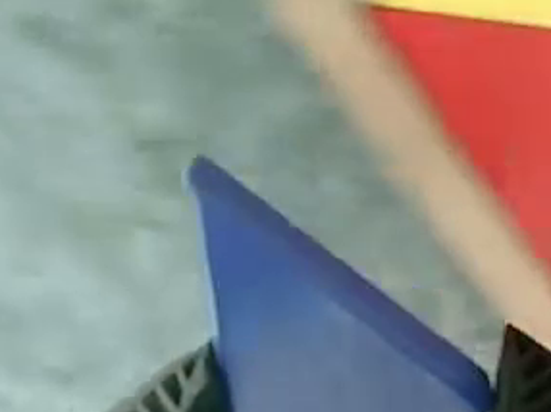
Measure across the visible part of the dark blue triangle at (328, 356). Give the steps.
True span ≈ 2.9 cm
Edge pixels: (221, 375), (439, 337)
Apparent span = √((439 − 221)² + (375 − 337)²) = 221 px
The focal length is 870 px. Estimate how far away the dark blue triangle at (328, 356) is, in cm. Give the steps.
Distance = focal length × true span ÷ apparent span = 870 × 2.9 ÷ 221 = 11.4 cm
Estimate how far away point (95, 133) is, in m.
0.148
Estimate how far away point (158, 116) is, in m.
0.147
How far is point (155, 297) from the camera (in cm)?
16.3
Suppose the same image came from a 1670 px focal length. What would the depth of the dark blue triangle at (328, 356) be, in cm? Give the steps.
Distance = focal length × true span ÷ apparent span = 1670 × 2.9 ÷ 221 = 21.9 cm
